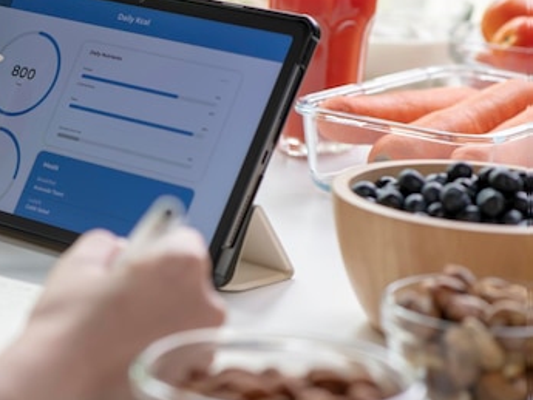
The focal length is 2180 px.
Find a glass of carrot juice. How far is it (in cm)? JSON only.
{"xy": [331, 3], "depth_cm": 151.7}
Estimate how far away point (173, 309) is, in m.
1.034
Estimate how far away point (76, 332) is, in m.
1.019
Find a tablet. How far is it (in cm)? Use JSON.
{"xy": [113, 111], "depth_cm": 129.8}
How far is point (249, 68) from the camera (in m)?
1.256
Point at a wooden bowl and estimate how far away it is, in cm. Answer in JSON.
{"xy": [416, 240], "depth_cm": 113.8}
